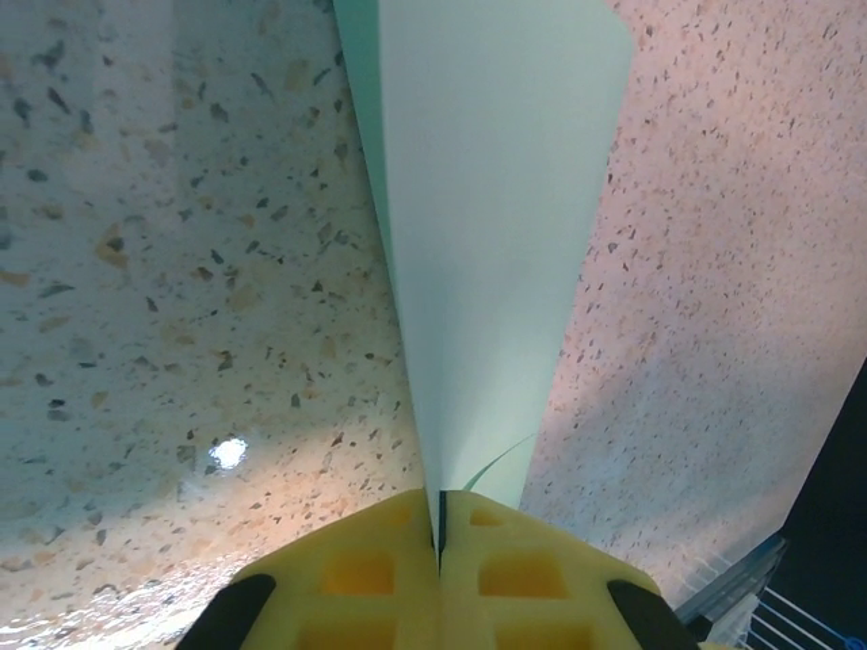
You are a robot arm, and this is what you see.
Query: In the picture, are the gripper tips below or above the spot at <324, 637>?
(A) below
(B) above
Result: (B)
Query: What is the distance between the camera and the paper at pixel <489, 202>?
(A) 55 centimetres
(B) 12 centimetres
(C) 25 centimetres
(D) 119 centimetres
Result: (B)
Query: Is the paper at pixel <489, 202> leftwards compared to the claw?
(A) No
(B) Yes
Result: (A)
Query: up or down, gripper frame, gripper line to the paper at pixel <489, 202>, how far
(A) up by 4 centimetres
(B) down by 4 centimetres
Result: (A)
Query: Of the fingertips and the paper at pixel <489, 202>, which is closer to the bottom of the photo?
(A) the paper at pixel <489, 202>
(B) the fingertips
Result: (B)
